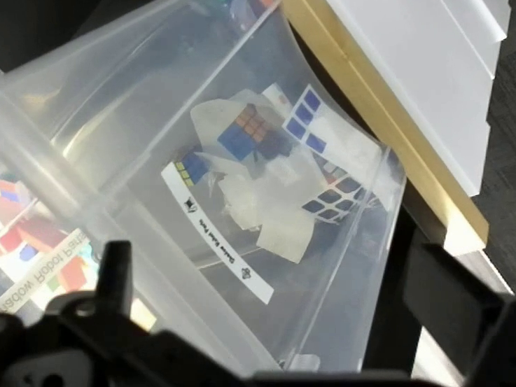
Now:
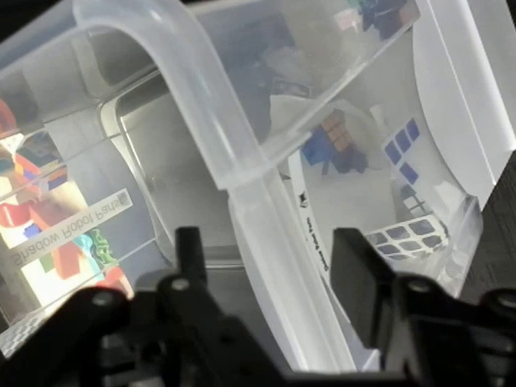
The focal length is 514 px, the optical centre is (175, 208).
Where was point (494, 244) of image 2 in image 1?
[500, 149]
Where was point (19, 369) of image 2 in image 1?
on the gripper
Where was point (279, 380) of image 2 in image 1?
on the gripper
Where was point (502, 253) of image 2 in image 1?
[510, 156]
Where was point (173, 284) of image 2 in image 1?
on the gripper
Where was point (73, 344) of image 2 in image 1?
on the gripper
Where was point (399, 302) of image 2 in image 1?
on the gripper
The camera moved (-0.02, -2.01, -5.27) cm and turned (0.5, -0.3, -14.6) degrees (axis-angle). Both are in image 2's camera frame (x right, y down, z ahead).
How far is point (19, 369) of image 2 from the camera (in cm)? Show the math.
In image 1: it moves with the camera, so can't triangulate
Depth: about 9.4 cm
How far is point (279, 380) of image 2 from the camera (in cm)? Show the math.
In image 1: it moves with the camera, so can't triangulate
Depth: about 8.6 cm
